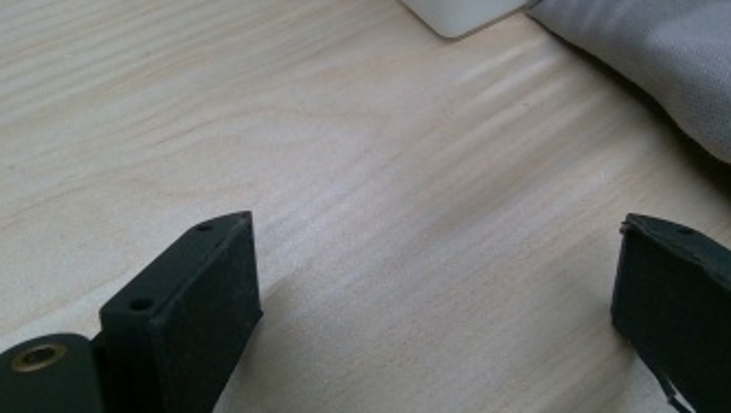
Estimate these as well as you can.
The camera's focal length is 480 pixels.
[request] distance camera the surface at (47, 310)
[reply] approximately 10.8cm
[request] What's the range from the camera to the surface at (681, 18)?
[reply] approximately 11.8cm
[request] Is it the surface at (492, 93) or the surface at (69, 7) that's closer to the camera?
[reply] the surface at (492, 93)
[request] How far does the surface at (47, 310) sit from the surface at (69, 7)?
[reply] approximately 10.4cm
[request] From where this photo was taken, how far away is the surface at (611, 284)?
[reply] approximately 10.4cm
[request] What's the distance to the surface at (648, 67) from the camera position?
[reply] approximately 11.9cm
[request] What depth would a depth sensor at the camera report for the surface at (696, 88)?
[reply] approximately 10.9cm
